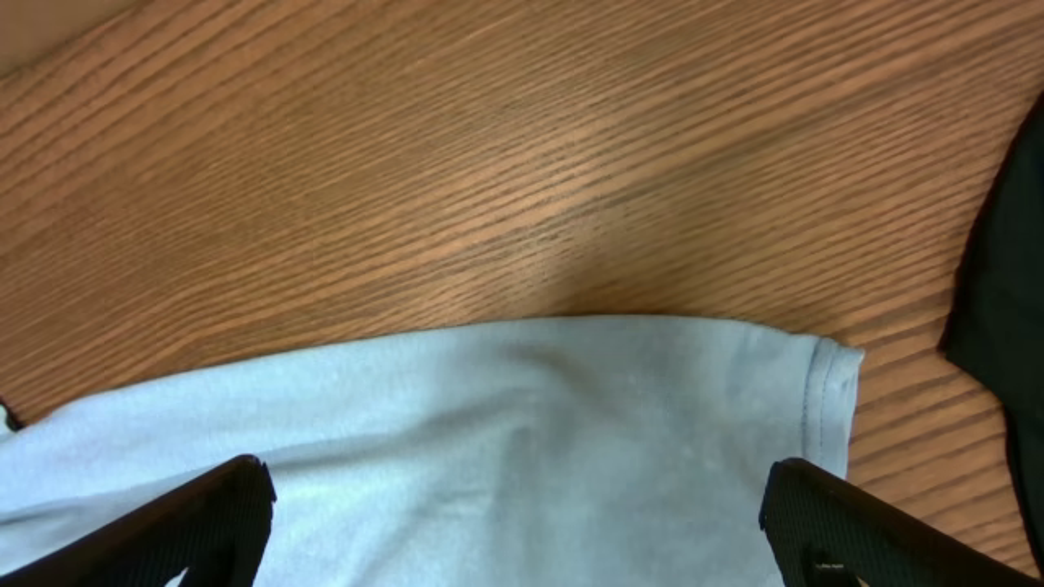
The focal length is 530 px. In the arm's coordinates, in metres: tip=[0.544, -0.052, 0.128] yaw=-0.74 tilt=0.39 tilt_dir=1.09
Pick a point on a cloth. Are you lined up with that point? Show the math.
Cloth: at (530, 450)
Where the gripper would land: (549, 357)
Offset right in the picture ≈ -0.007 m
Offset up in the picture ≈ -0.041 m
Picture right, in the arm's axes = (cos(yaw), sin(yaw)) = (cos(-0.74), sin(-0.74)) = (0.738, -0.674)
Picture up, in the arm's axes = (-sin(yaw), cos(yaw)) = (0.674, 0.738)
Move = offset right × picture right + offset up × picture up = -0.007 × (0.738, -0.674) + (-0.041) × (0.674, 0.738) = (-0.033, -0.026) m
Target = tip + move = (0.544, -0.052) + (-0.033, -0.026) = (0.511, -0.078) m
Length of the move = √((-0.033)² + (-0.026)²) = 0.042 m
Lined up (within 0.02 m)? 0.042 ≥ 0.02, so no
